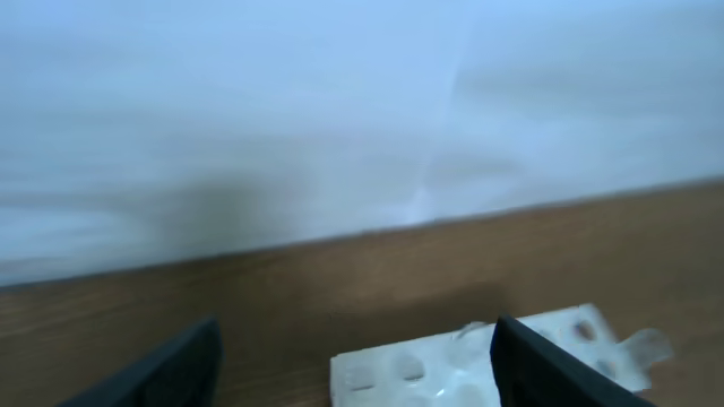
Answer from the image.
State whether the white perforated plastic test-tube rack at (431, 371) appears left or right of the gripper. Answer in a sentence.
Relative to the end effector, the white perforated plastic test-tube rack at (431, 371) falls on the right.
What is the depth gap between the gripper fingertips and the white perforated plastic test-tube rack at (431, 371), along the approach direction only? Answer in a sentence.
The approach depth from the fingertips to the white perforated plastic test-tube rack at (431, 371) is about 7.7 centimeters.
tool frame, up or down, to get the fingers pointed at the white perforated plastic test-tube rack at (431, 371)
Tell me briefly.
Shift down.
